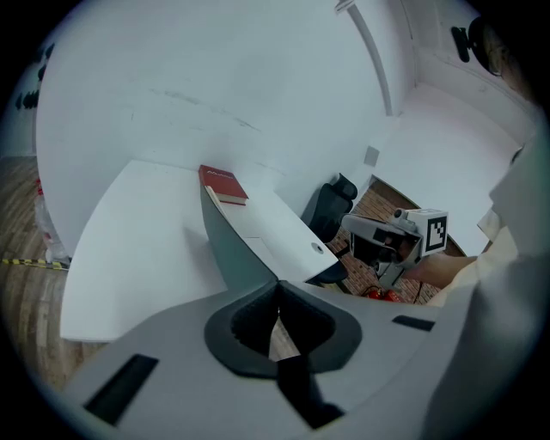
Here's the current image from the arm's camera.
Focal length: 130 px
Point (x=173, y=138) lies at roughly 15.2 inches from the camera.
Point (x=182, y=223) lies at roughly 10.8 inches from the camera.
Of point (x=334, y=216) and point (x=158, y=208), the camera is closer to point (x=158, y=208).
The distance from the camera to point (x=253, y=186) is 29.9 inches.
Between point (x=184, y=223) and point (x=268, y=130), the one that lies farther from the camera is point (x=268, y=130).
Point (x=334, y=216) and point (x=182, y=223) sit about 51.9 inches from each other.
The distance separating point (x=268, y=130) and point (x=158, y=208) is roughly 23.2 inches.
